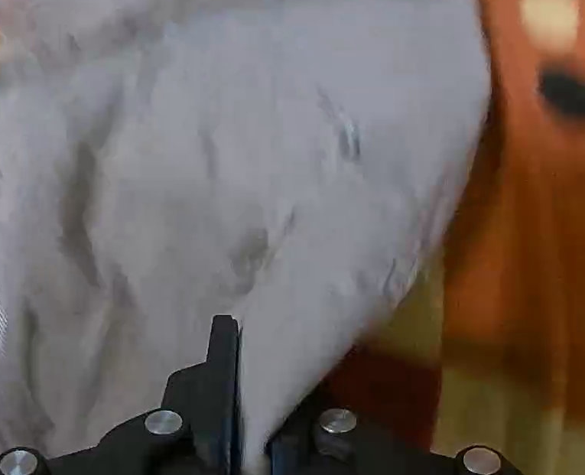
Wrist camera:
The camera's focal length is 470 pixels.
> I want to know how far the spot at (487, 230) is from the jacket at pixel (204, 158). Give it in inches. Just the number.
4.7
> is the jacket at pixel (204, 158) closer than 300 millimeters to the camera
Yes
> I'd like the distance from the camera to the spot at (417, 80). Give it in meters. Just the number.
0.173
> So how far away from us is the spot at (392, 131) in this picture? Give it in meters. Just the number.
0.166
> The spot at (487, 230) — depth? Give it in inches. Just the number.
6.1
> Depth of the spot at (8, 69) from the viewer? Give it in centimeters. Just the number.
34.3
